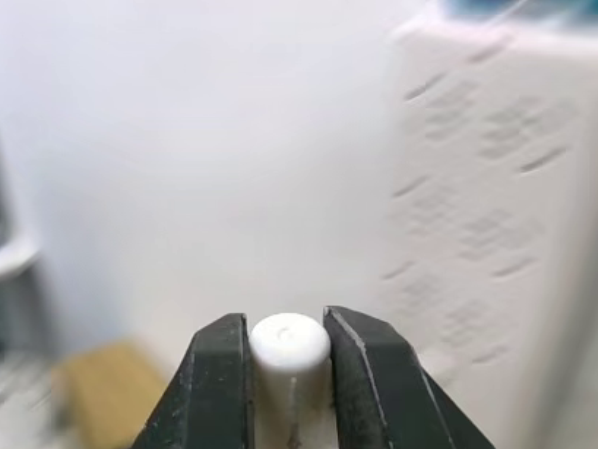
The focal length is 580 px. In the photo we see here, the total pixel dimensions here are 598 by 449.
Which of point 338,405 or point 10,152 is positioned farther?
point 10,152

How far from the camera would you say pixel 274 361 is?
87 mm

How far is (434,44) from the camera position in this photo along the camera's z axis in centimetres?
19.5

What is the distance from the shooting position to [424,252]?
0.747 feet

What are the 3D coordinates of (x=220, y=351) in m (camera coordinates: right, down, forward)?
(-0.011, 0.018, 0.080)

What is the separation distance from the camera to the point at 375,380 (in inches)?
2.91

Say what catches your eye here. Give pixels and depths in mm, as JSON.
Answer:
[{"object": "small white cap", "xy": [290, 360], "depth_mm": 87}]

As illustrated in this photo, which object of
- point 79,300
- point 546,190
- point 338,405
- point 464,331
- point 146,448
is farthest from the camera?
point 79,300

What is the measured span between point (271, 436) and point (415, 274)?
0.155m

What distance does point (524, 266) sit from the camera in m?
0.200

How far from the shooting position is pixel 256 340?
9.1 centimetres

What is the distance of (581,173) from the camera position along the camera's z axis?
179 millimetres

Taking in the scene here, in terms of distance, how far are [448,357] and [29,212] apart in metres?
0.761

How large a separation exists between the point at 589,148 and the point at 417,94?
0.057m

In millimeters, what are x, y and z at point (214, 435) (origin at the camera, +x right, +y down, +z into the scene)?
(-10, 24, 63)

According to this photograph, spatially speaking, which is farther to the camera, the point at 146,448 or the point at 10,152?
the point at 10,152

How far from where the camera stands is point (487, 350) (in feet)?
0.732

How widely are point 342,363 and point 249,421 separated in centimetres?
2.5
